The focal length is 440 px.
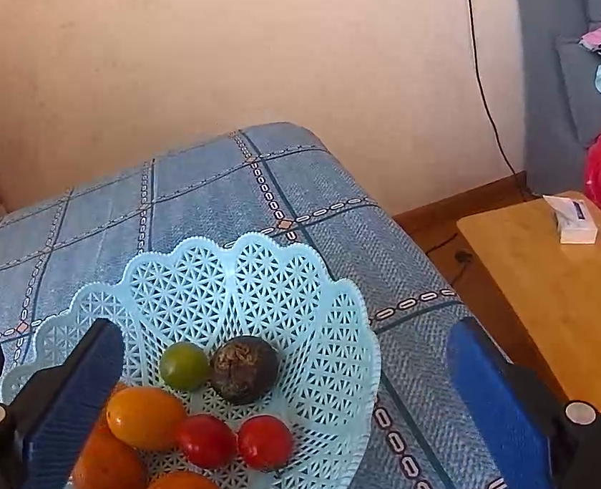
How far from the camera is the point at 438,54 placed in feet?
3.911

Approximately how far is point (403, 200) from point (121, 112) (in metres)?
0.930

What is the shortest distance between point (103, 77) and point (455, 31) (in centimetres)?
102.6

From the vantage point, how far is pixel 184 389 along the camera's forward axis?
9.37 inches

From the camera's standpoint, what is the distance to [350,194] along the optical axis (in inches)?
15.26

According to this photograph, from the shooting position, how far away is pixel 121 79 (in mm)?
1034

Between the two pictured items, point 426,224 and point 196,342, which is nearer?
point 196,342

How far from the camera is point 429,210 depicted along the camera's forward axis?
58.09 inches

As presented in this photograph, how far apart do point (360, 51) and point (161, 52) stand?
0.547 meters

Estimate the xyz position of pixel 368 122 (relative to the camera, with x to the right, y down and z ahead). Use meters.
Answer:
(0.203, -0.359, 1.263)

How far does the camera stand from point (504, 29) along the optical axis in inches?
46.50

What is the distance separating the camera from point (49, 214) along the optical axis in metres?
0.511

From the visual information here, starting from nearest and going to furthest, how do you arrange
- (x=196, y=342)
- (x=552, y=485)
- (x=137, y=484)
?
1. (x=552, y=485)
2. (x=137, y=484)
3. (x=196, y=342)

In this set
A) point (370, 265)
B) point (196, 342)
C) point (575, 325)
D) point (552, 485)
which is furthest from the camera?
point (575, 325)

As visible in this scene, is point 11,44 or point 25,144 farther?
point 25,144

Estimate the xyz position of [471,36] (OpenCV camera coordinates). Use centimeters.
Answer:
(53.6, -62.7, 117.8)

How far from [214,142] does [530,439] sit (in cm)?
53.7

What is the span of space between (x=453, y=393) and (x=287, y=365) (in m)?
0.093

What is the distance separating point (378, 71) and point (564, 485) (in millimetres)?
1260

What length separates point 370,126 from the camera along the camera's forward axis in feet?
4.174

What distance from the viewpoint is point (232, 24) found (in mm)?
1029

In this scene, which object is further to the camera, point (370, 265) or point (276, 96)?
point (276, 96)

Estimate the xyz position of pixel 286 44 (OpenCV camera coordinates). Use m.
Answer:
(-0.034, -0.531, 1.086)
